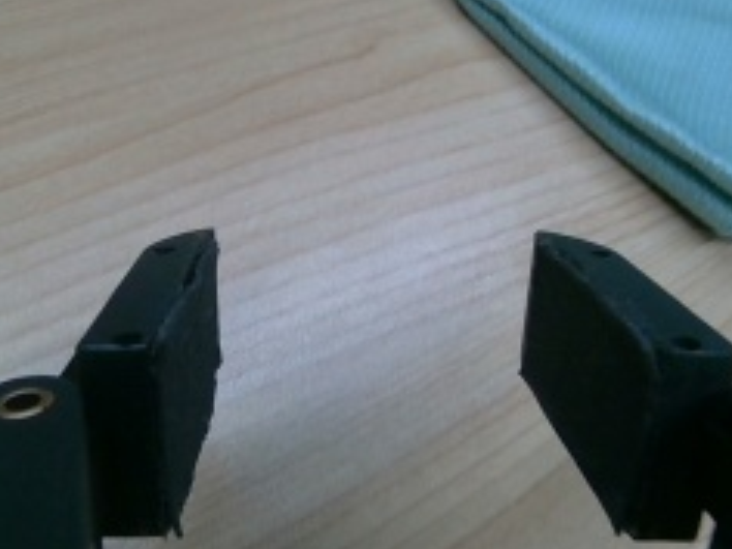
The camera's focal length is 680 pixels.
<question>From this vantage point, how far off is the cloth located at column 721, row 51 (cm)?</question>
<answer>Roughly 21.9 cm from the viewpoint.</answer>
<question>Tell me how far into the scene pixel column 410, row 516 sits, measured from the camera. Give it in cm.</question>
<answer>Approximately 12.1 cm.</answer>
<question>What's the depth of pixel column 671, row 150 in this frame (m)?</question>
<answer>The camera is 0.178 m from pixel column 671, row 150.</answer>
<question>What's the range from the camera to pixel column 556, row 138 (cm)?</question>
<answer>18.4 cm, roughly.</answer>
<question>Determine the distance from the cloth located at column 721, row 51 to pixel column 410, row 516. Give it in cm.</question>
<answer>Just about 18.3 cm.</answer>
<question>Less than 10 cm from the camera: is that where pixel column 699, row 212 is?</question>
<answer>nope</answer>
